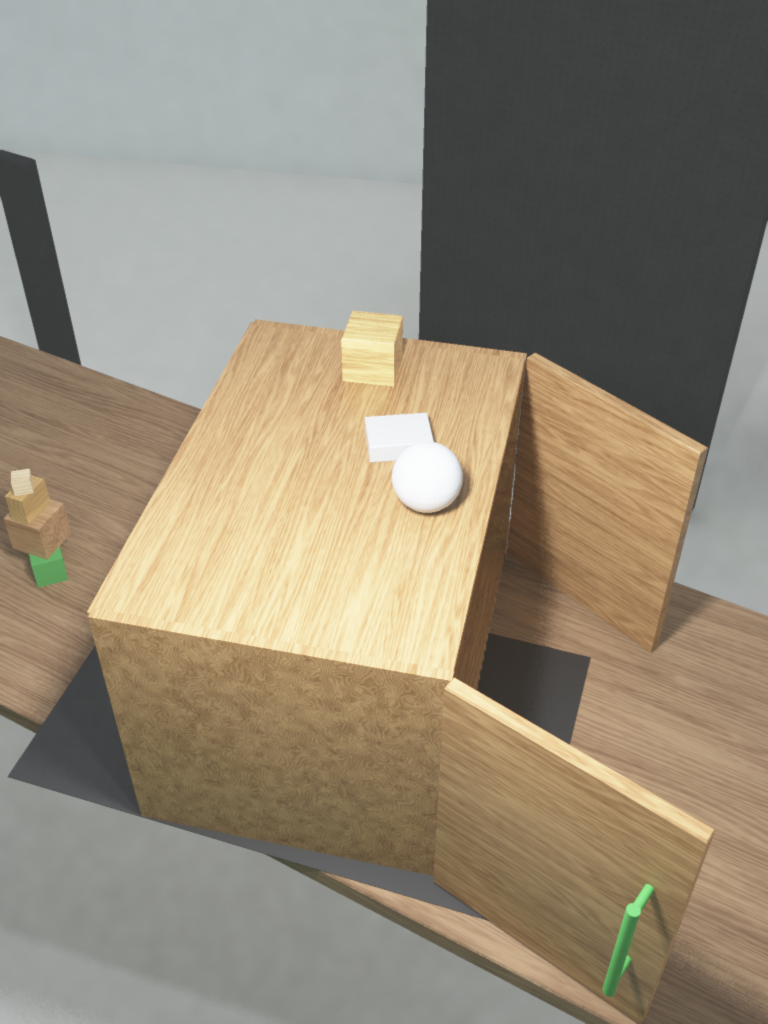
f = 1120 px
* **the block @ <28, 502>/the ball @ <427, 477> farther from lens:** the block
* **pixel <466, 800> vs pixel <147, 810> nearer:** pixel <466, 800>
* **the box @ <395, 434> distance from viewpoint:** 1.12 m
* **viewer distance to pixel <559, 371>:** 1.24 m
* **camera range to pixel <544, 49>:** 2.20 m
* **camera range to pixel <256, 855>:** 2.08 m
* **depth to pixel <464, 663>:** 1.32 m
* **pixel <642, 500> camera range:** 1.23 m
